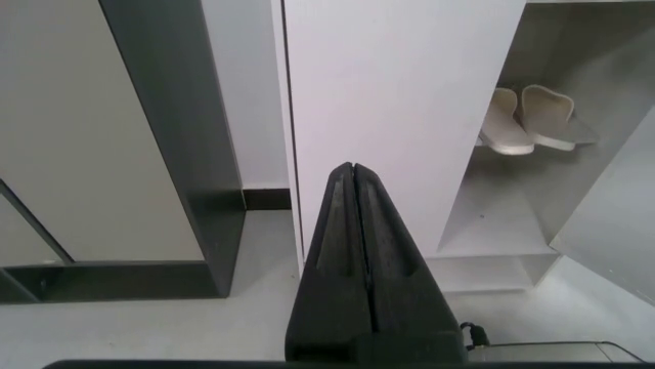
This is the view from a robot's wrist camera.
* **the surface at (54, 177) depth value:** 48.0 cm
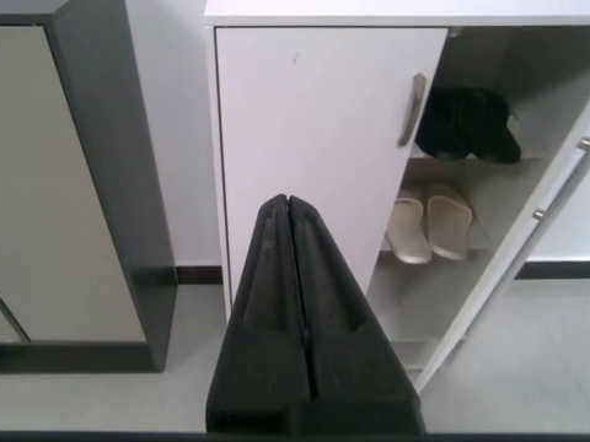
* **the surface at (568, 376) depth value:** 101.0 cm
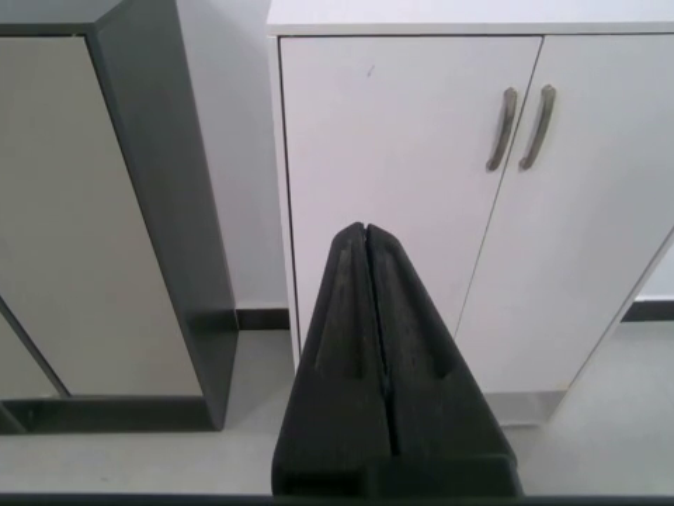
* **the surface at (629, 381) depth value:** 103.5 cm
